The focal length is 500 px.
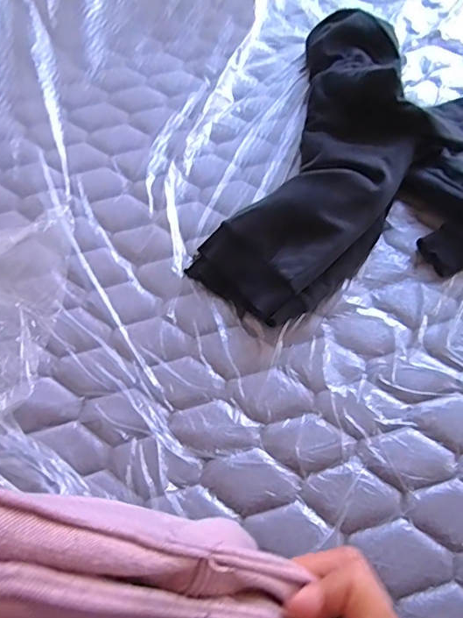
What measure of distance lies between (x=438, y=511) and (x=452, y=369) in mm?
228

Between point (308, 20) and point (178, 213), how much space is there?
0.734 meters

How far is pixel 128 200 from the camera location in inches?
42.75

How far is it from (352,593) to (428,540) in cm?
54.3

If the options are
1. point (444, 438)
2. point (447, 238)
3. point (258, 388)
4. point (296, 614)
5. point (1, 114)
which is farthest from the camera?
point (1, 114)

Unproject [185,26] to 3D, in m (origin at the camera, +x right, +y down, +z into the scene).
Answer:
(-0.112, -0.729, 1.396)

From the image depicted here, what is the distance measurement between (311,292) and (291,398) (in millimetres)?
191

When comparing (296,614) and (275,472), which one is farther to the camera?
(275,472)

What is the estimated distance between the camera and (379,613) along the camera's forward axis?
0.190m

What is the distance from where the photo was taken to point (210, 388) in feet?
2.694

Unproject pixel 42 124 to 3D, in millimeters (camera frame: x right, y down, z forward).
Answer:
(-421, -411, 1223)

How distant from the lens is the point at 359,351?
823 millimetres

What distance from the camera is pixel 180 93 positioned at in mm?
1275

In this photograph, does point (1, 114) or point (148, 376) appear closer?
point (148, 376)

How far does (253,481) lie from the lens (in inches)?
28.75

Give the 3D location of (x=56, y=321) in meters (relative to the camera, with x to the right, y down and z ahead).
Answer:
(-0.307, 0.025, 0.928)

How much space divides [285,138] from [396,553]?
868mm

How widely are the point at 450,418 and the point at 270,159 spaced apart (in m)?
0.661

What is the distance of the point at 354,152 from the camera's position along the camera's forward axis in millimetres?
987

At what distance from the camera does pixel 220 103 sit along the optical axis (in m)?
1.220

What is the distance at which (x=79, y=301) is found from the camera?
95.5 cm

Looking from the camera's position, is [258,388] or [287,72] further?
[287,72]

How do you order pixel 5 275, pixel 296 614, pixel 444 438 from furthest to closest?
1. pixel 5 275
2. pixel 444 438
3. pixel 296 614
